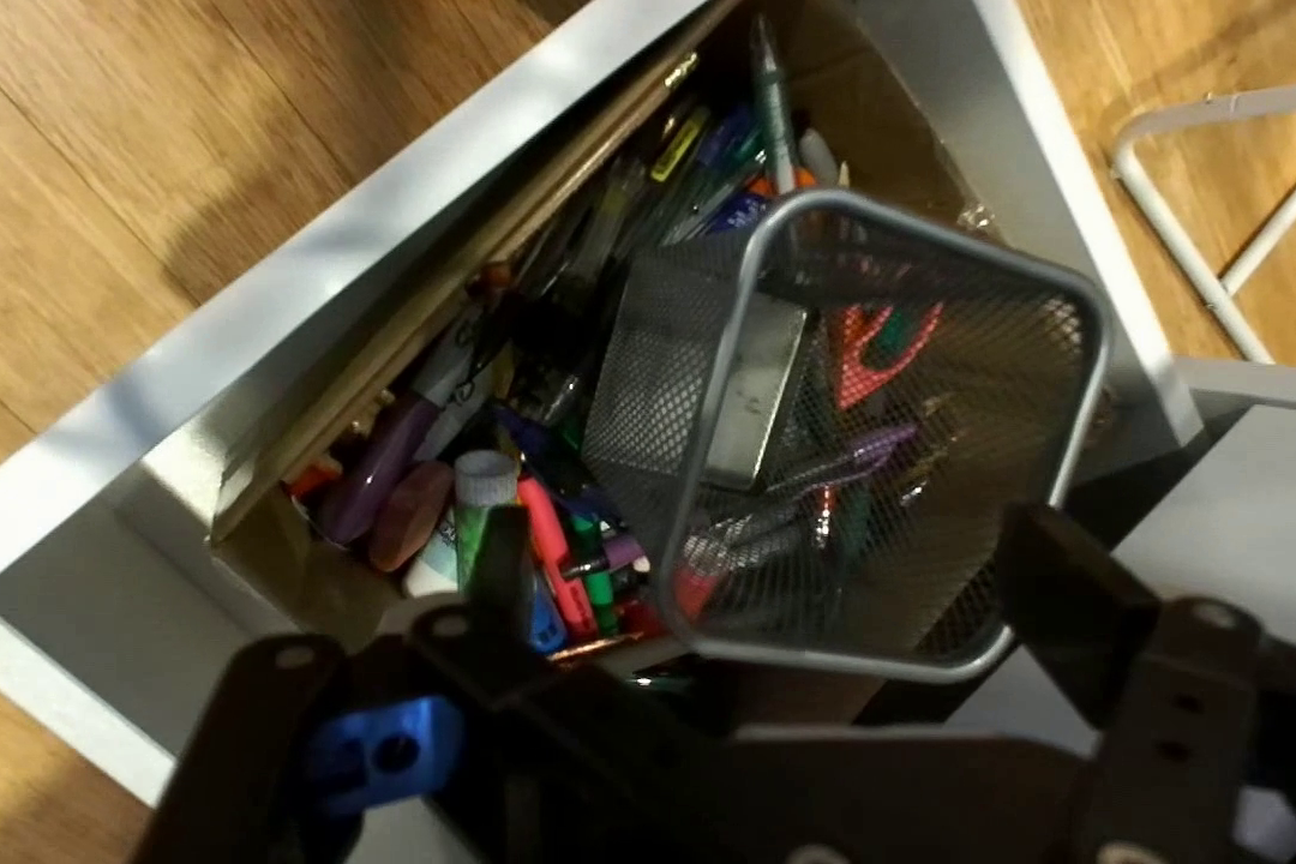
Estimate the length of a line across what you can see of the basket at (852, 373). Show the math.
Real size ≈ 9.8 cm
Edges: (761, 662), (901, 213)
Apparent size = √((901 − 761)² + (662 − 213)²) = 470 px
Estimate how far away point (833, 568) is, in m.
0.33
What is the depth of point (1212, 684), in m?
0.09
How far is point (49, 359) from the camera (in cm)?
59.1
